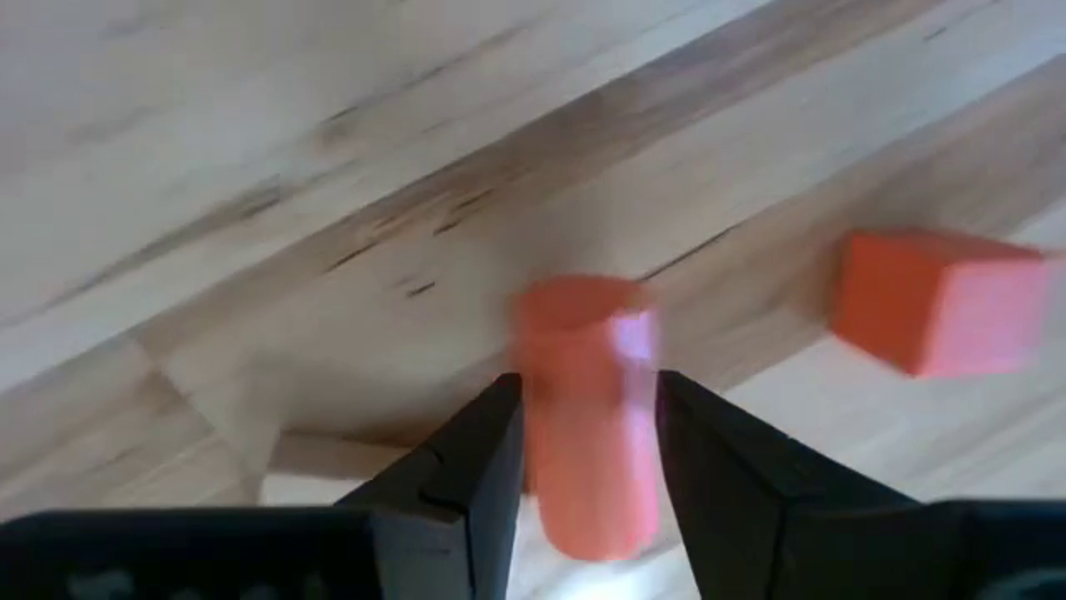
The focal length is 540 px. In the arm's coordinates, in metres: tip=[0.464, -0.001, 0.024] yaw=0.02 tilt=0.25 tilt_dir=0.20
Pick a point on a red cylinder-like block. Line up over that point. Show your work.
Red cylinder-like block: pixel (582, 437)
Going straight down, the gripper lands at: (588, 386)
Offset right in the picture ~ -0.001 m
Offset up in the picture ~ -0.013 m
Picture right, in the arm's axes = (cos(yaw), sin(yaw)) = (cos(0.02), sin(0.02)) = (1.000, 0.020)
Picture up, in the arm's axes = (-sin(yaw), cos(yaw)) = (-0.020, 1.000)
Move = offset right * picture right + offset up * picture up = -0.001 * (1.000, 0.020) + (-0.013) * (-0.020, 1.000) = (-0.001, -0.013) m
Target = tip + move = (0.464, -0.001) + (-0.001, -0.013) = (0.463, -0.014) m
Length of the move = sqrt((-0.001)**2 + (-0.013)**2) = 0.013 m
Lined up to begin with (within 0.02 m)? 0.013 < 0.02, so yes
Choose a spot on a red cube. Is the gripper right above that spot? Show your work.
Red cube: pixel (936, 300)
Going straight down, the gripper lands at: (588, 386)
Offset right in the picture ~ 0.087 m
Offset up in the picture ~ 0.012 m
Picture right, in the arm's axes = (cos(yaw), sin(yaw)) = (cos(0.02), sin(0.02)) = (1.000, 0.020)
Picture up, in the arm's axes = (-sin(yaw), cos(yaw)) = (-0.020, 1.000)
Move = offset right * picture right + offset up * picture up = 0.087 * (1.000, 0.020) + 0.012 * (-0.020, 1.000) = (0.087, 0.014) m
Target = tip + move = (0.464, -0.001) + (0.087, 0.014) = (0.551, 0.013) m
Length of the move = sqrt(0.087**2 + 0.014**2) = 0.088 m
Lined up (within 0.02 m)? 0.088 >= 0.02, so no
